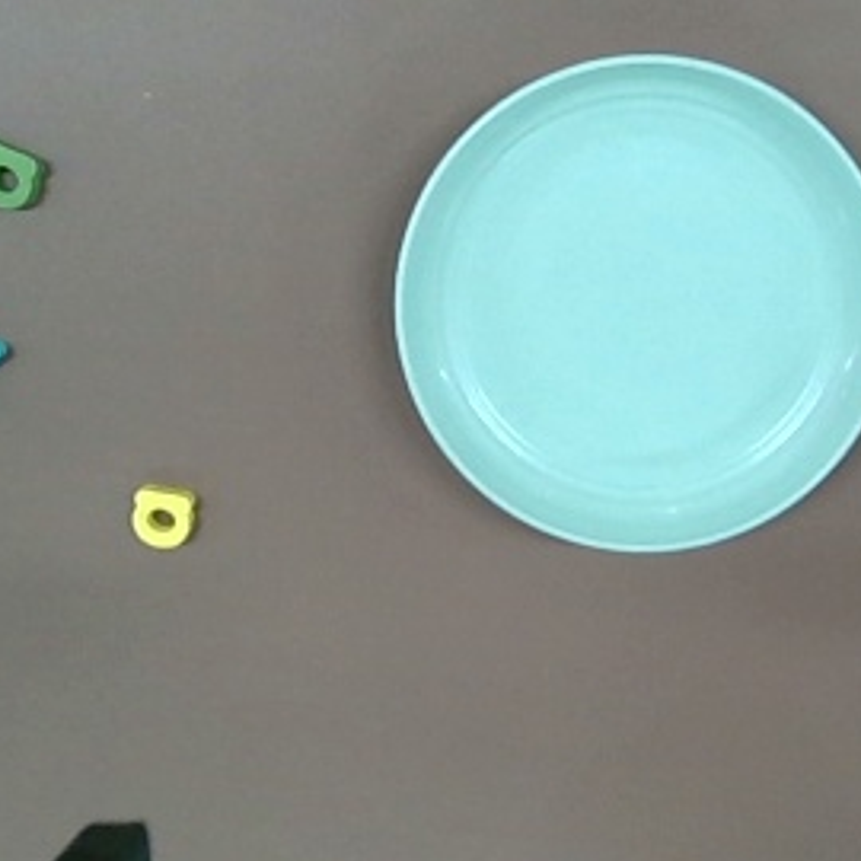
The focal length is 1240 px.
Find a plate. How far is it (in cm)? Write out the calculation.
Location: (645, 285)
Edges: (647, 55), (647, 550)
Size in the image = 550 - 55 = 495 px
Real size ~ 19.8 cm
Distance = focal length * real size / size in the image = 1240 * 19.8 / 495 = 49.6 cm
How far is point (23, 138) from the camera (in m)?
0.49
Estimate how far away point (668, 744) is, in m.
0.56
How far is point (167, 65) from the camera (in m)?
0.49
